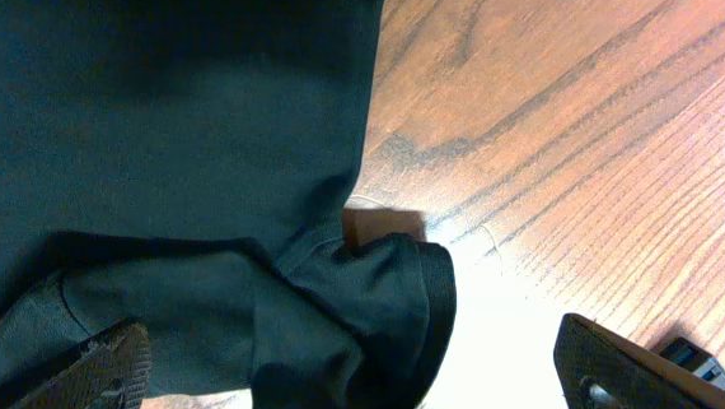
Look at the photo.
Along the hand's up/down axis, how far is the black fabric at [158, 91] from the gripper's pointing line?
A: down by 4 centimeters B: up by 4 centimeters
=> B: up by 4 centimeters
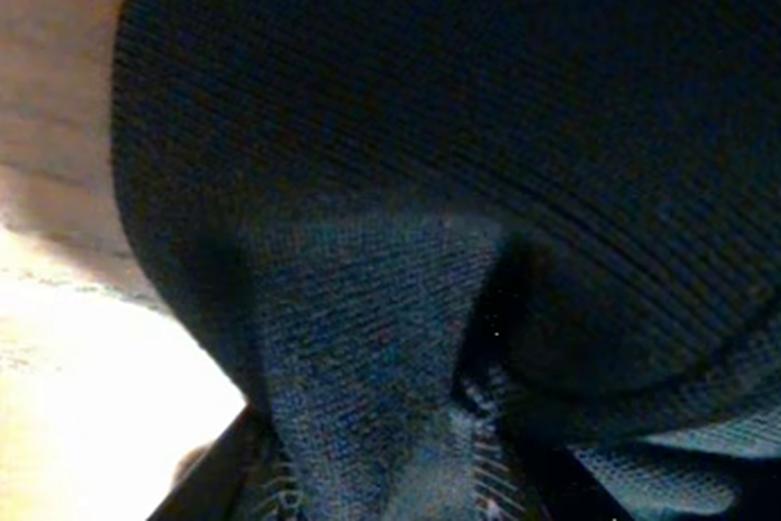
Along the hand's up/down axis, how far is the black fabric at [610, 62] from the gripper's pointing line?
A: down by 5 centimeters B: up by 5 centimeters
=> B: up by 5 centimeters
